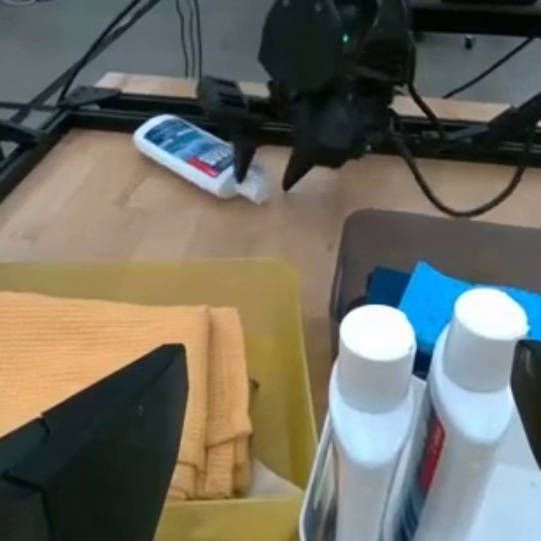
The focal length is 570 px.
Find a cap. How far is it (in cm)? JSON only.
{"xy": [377, 331], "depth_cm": 19.1}
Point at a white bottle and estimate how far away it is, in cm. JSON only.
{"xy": [174, 142], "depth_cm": 61.3}
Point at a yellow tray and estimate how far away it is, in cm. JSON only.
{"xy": [251, 284], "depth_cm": 39.7}
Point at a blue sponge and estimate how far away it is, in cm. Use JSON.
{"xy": [435, 291], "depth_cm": 37.1}
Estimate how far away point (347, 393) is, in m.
0.196
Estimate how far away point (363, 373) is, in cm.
18.7
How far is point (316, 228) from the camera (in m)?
0.549
